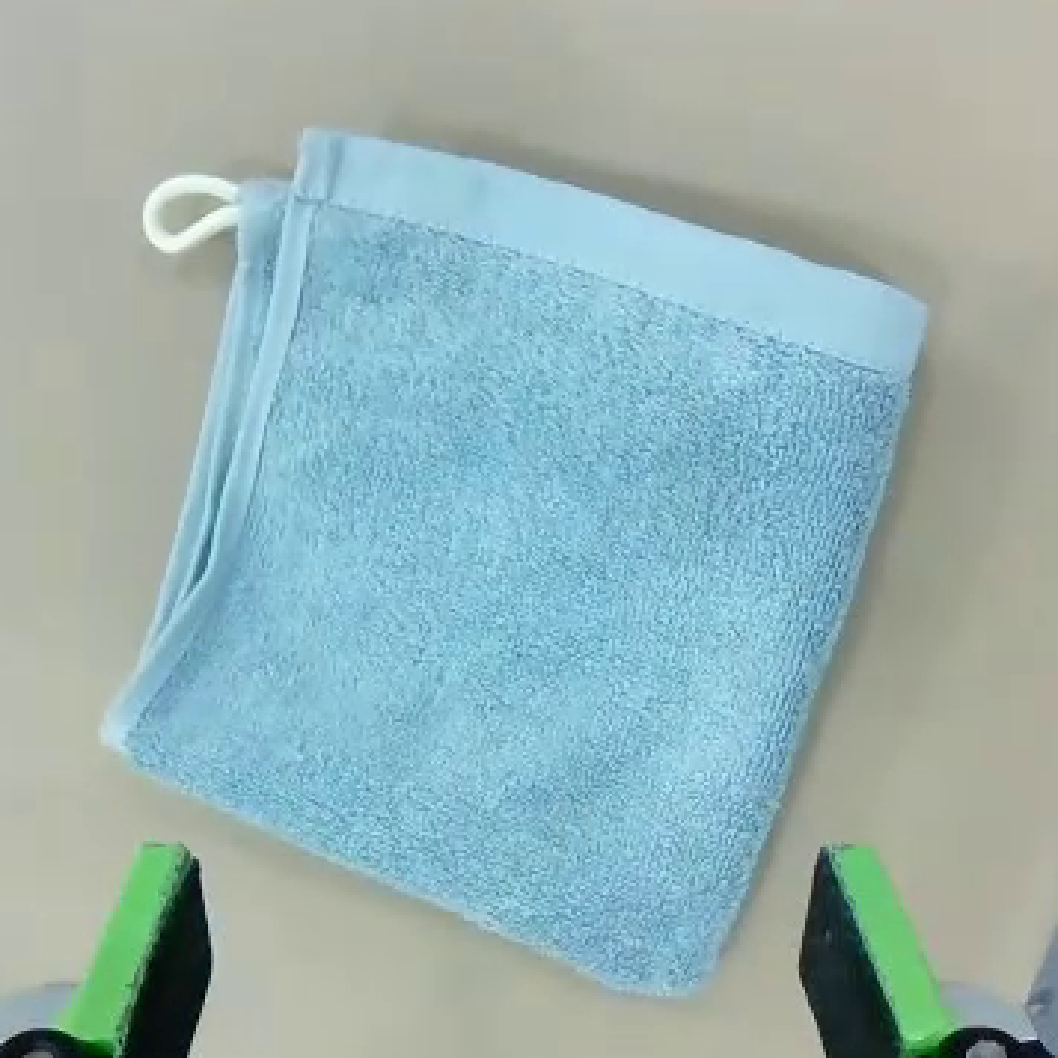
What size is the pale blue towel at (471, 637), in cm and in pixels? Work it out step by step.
True size ≈ 17.2 cm
Endpoints: (396, 884), (607, 199)
Size in pixels = √((607 - 396)² + (884 - 199)²) = 717 px
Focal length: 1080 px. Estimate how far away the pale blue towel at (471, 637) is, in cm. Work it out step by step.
Distance = focal length · true size / size in pixels = 1080 · 17.2 / 717 = 25.9 cm
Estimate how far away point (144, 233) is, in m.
0.293
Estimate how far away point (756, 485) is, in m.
0.228
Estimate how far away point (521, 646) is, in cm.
25.2
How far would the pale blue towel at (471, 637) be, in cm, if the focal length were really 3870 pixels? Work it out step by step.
Distance = focal length · true size / size in pixels = 3870 · 17.2 / 717 = 92.8 cm
